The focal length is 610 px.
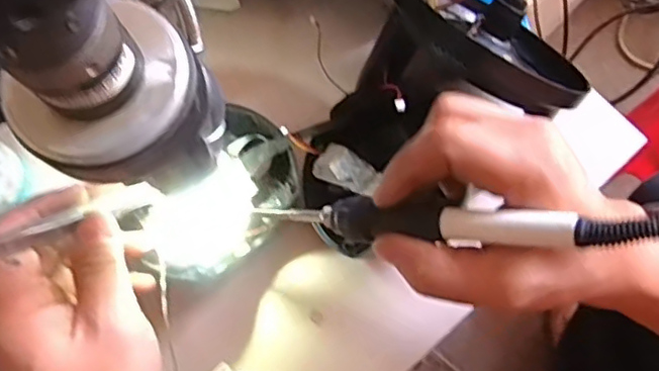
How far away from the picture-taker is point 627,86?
0.885m

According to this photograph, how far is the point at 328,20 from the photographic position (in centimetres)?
43.7

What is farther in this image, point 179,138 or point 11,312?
point 11,312

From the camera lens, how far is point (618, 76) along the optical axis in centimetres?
89.1

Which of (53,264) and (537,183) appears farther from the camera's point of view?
(53,264)

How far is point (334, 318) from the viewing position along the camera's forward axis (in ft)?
1.257

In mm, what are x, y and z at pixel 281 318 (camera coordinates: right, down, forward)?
(-29, 82, 384)

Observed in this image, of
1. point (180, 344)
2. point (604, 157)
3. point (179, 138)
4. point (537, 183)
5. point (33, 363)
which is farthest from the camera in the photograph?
point (604, 157)

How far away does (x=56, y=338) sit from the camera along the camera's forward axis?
28.7cm

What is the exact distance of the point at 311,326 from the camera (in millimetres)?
383

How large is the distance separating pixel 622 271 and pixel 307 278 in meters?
0.193

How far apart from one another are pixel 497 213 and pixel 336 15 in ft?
0.787

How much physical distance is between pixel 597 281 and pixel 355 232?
0.111 metres

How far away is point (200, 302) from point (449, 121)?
205 mm

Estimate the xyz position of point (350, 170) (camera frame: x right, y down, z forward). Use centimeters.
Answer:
(1.3, -0.9, 37.1)

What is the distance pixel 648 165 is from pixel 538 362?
290mm

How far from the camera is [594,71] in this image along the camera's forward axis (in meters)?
0.895

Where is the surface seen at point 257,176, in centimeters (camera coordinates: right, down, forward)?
(-4.3, -0.6, 37.4)

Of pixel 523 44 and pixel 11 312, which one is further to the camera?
pixel 523 44

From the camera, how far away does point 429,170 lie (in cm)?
25.0

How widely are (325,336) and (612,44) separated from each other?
0.739 meters

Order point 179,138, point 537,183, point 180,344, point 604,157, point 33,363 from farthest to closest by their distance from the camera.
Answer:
point 604,157 > point 180,344 > point 33,363 > point 537,183 > point 179,138

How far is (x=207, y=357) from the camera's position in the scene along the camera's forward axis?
0.374 metres
